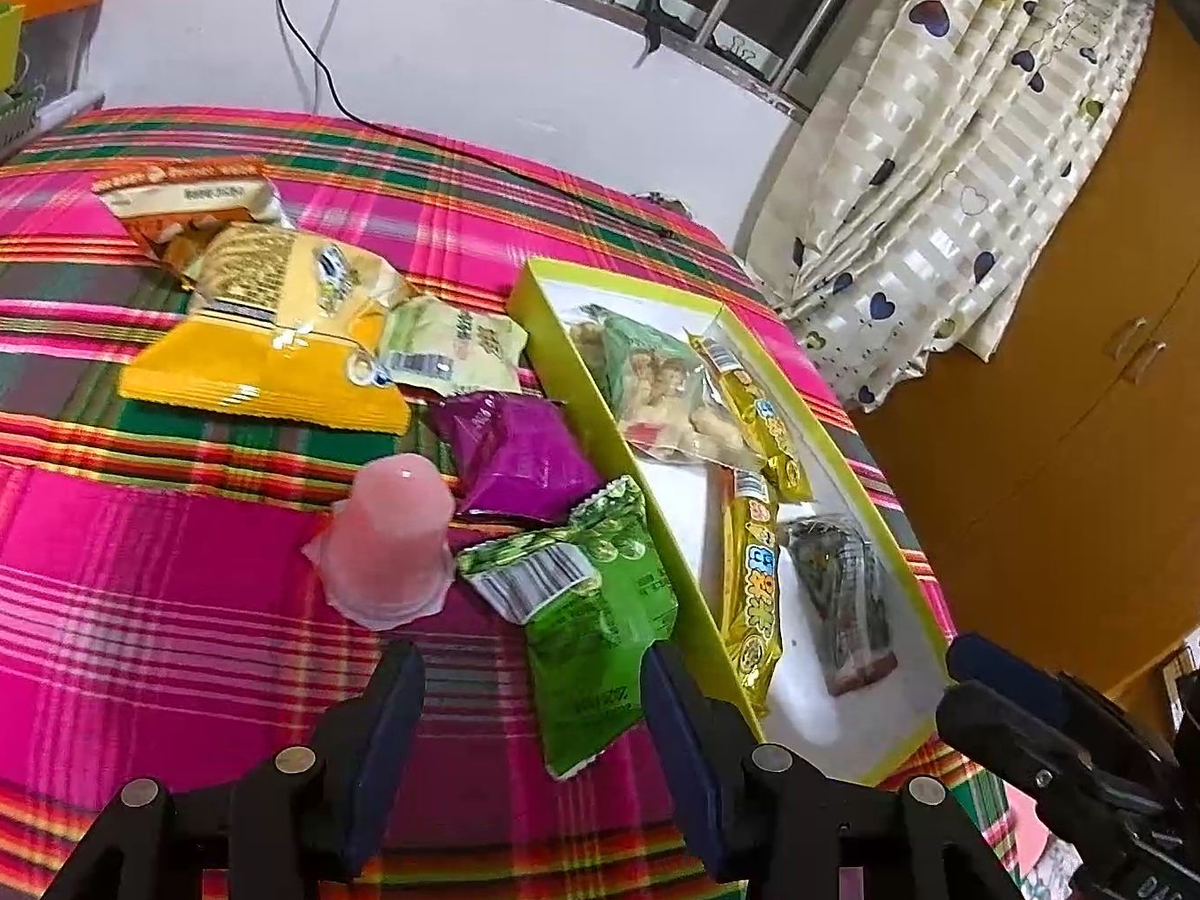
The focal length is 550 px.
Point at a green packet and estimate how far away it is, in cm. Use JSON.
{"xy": [587, 586], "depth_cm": 14.8}
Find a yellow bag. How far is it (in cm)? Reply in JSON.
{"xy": [281, 329], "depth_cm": 15.7}
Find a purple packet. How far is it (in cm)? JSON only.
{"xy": [519, 458], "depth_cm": 17.7}
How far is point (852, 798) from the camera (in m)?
0.065
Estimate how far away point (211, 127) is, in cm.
34.0
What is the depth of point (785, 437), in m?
0.265
